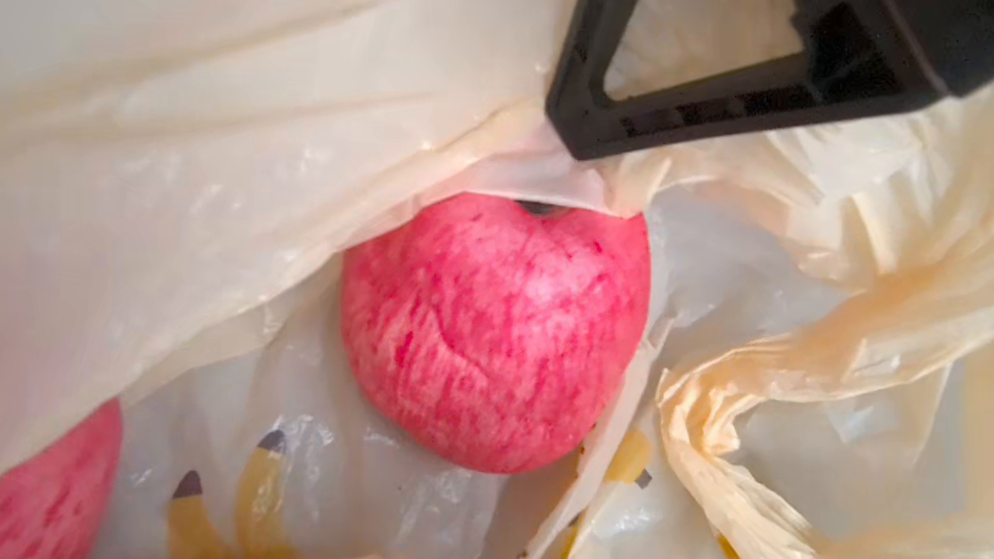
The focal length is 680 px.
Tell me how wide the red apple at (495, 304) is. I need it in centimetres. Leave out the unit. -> 6.4
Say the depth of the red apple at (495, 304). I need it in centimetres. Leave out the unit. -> 13.4
